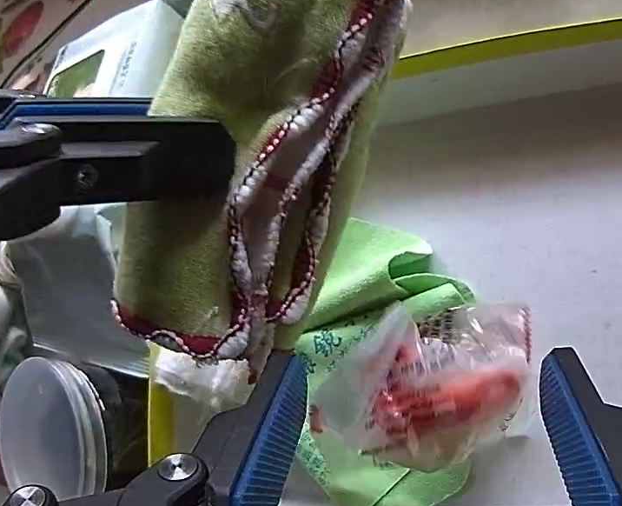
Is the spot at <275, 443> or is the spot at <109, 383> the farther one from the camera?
the spot at <109, 383>

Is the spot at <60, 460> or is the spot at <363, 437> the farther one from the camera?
the spot at <60, 460>

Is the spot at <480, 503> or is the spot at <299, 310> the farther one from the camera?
the spot at <480, 503>

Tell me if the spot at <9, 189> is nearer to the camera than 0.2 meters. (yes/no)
yes

